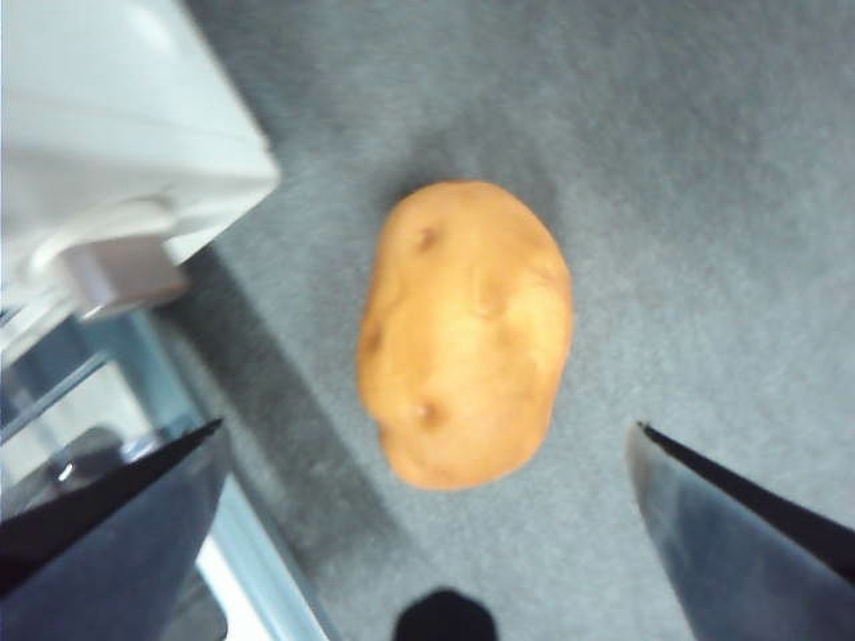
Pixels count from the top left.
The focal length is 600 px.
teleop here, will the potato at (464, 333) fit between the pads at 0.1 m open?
yep
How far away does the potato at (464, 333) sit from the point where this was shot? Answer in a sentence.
The potato at (464, 333) lies at roughly 0.163 m from the camera.
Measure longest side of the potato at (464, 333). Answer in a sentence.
At full length, the potato at (464, 333) measures close to 0.092 m.
